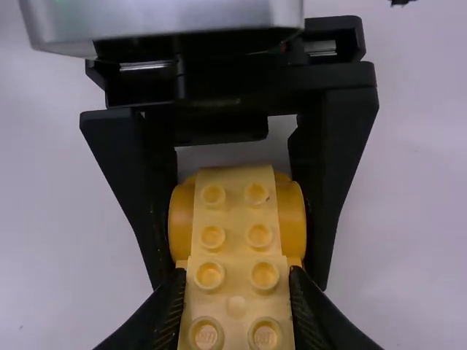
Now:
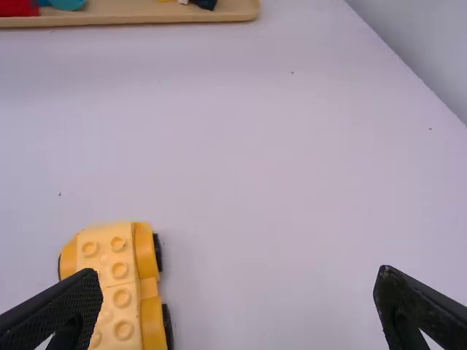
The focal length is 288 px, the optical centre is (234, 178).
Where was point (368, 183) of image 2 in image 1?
out of view
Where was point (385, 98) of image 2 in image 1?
out of view
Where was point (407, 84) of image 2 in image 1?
out of view
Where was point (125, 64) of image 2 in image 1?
out of view
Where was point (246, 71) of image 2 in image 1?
out of view
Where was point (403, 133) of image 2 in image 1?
out of view
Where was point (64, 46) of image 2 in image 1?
out of view
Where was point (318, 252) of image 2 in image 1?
out of view
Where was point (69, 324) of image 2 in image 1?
on the gripper
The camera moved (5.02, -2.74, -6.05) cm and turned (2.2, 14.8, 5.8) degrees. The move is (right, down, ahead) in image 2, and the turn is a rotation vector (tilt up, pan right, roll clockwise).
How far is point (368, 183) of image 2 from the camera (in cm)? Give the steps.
Match in image 1: out of view, so can't triangulate
Depth by eye ≈ 27.1 cm
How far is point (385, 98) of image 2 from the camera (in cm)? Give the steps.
Match in image 1: out of view, so can't triangulate
Depth by eye ≈ 35.1 cm
